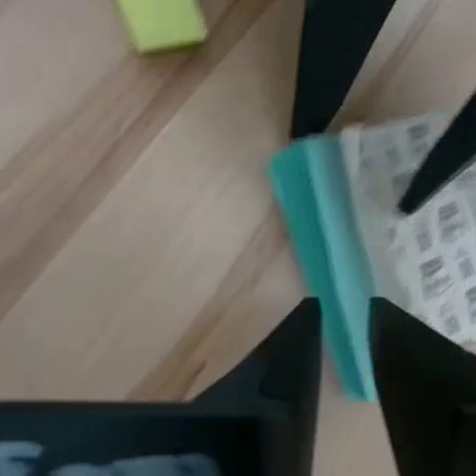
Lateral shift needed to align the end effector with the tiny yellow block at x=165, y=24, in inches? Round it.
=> 2 inches left
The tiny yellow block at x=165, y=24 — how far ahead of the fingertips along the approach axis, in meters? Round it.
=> approximately 0.03 meters
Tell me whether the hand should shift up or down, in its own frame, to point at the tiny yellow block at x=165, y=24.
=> up
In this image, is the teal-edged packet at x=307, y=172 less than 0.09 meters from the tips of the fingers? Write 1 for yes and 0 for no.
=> 1
